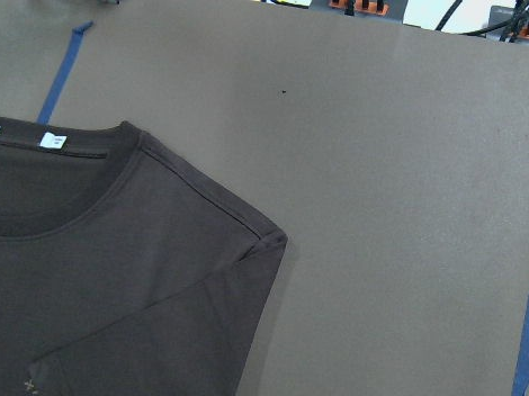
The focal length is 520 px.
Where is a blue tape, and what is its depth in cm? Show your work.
Position in the image: (56, 89)
Edge pixels: (39, 123), (84, 23)
Span in the image = sqrt((84 - 39)^2 + (123 - 23)^2) = 110 px
True span ≈ 9.5 cm
Distance from the camera = focal length * true span / span in the image = 520 * 9.5 / 110 = 44.9 cm
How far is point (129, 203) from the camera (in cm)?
39.7
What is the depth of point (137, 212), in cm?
39.5
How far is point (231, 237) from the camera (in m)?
0.384
